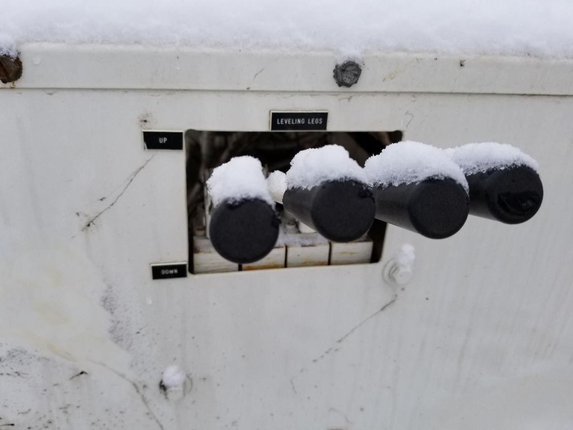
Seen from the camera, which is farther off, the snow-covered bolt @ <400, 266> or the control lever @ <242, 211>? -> The snow-covered bolt
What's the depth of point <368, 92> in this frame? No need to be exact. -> Approximately 17 in
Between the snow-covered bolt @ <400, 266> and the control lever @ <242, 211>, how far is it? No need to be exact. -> Approximately 8 in
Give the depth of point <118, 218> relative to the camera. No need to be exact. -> Approximately 17 in
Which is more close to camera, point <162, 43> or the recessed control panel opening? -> Point <162, 43>
